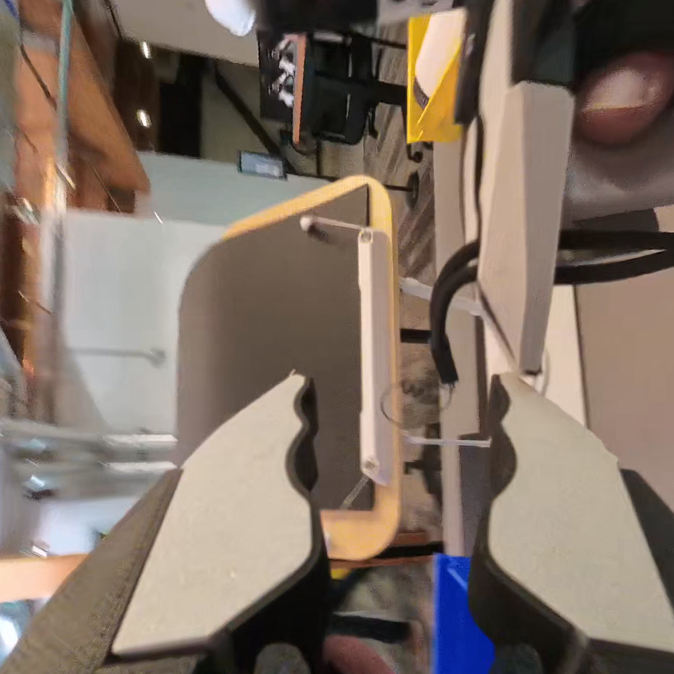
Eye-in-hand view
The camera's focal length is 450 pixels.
is the point at (10, 410) nearer to camera compared to the point at (172, 628)
Return JSON.
Answer:
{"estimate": false}
The point at (281, 589) is how far from the camera, in inches? Return JSON.
Answer:
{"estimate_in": 2.5}
Could you estimate how far the point at (26, 128) is from the camera, in inches? Return JSON.
Answer:
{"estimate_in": 205.4}
In this photo, does the point at (540, 212) lie less than 9 inches from the point the shot was taken from? Return JSON.
Answer:
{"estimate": true}
Along the viewing direction, how far away is the point at (628, 77), in inches? Return JSON.
Answer:
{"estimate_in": 4.3}
For this image, is the point at (304, 618) less than 1.4 inches away from the camera? Return JSON.
Answer:
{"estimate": false}
